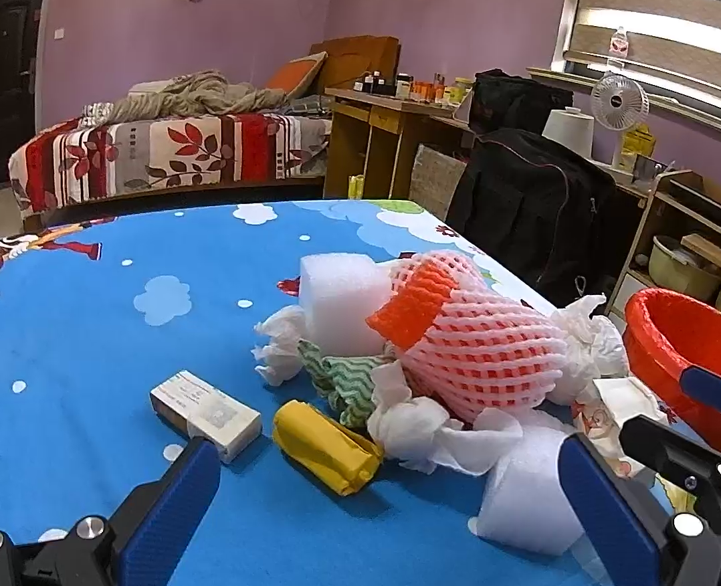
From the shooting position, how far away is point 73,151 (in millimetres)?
1702

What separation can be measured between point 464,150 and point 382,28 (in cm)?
144.4

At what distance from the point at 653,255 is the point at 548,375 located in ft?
2.711

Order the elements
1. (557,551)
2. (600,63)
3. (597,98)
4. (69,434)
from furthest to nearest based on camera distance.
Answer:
(600,63) → (597,98) → (69,434) → (557,551)

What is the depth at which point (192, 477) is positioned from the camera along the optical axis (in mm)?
89

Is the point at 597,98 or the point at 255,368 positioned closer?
the point at 255,368

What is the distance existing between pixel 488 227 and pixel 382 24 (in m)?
2.100

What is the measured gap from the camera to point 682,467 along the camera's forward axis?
0.335ft

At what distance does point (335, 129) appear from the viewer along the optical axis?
2.209 m

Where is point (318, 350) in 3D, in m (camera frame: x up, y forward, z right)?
(-0.034, 0.240, -0.025)

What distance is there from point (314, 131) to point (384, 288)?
7.233 ft

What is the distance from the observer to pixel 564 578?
0.506 feet

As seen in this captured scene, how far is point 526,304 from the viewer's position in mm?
405

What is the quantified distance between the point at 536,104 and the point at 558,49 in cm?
48.0

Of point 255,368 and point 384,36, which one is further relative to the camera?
point 384,36

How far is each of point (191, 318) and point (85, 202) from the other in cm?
212.2

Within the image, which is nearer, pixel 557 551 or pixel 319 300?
pixel 557 551

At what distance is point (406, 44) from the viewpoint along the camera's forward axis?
2.124 m

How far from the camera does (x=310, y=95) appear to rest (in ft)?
9.881

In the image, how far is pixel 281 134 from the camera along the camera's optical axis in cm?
217.7

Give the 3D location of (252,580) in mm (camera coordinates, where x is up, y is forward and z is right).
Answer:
(-129, 149, -52)

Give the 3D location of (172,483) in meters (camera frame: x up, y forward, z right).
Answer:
(-0.043, 0.081, -0.044)

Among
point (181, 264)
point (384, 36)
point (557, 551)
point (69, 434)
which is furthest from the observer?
point (384, 36)
